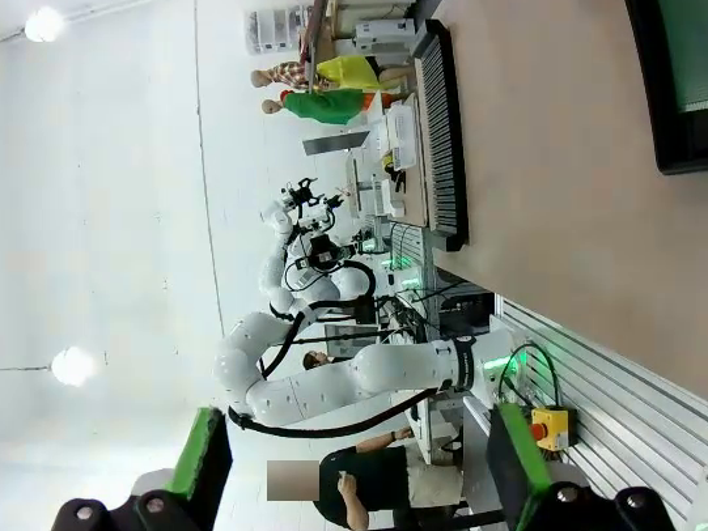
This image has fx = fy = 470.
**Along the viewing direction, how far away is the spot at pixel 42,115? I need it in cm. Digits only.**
463.5

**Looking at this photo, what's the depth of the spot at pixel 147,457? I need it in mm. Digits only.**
4390

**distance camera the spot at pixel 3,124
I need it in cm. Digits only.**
449.0

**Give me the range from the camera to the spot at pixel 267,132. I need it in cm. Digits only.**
530.9

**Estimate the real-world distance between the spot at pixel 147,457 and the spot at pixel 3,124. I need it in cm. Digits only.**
436.6

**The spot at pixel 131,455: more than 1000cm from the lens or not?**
Nope.

